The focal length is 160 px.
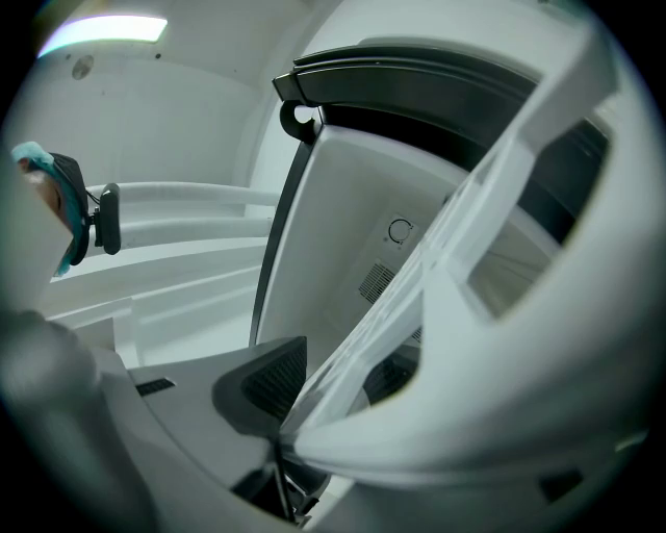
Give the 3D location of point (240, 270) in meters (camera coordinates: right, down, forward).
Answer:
(-0.667, 0.047, 1.032)

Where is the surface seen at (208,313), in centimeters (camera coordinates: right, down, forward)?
(-64.8, 26.1, 66.7)

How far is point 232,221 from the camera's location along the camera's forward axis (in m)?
0.82

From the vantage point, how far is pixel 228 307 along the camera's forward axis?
75.3 centimetres

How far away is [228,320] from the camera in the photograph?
69.6 cm

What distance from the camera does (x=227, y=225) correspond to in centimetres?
80.9

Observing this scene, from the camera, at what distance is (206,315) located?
2.138 ft

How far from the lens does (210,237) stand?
30.27 inches

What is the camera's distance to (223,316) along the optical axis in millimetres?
696

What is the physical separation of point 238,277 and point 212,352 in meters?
0.53

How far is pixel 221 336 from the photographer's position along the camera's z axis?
2.002ft

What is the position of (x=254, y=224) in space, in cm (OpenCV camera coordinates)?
(-52.1, -25.8, 95.1)

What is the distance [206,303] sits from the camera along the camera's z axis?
0.70m
